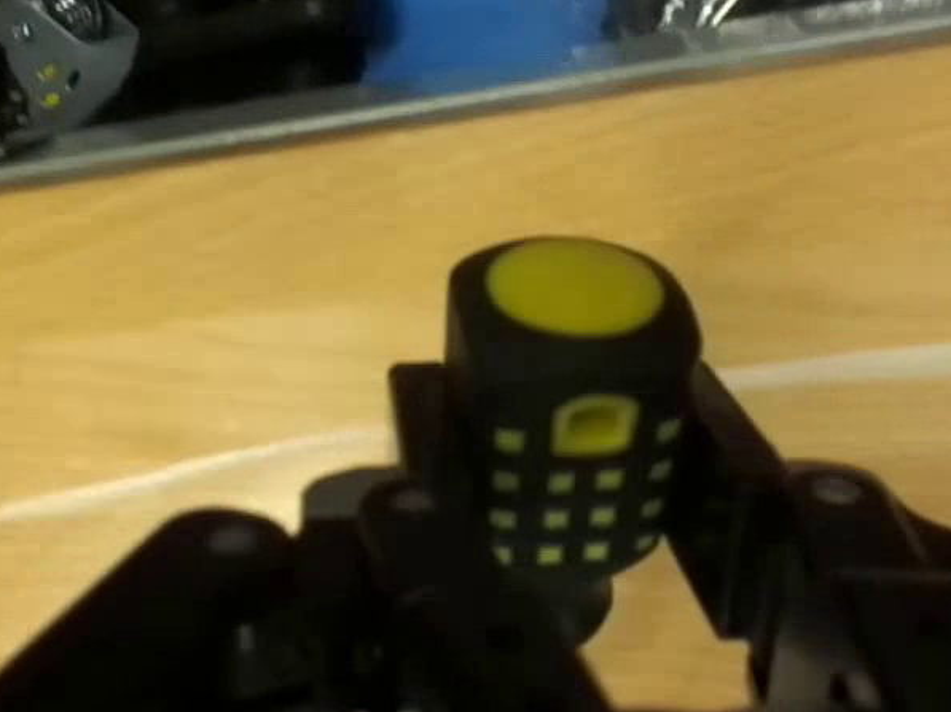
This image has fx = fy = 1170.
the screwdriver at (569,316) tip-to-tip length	0.046 m
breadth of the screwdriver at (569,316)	0.027 m
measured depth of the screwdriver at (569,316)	0.143 m
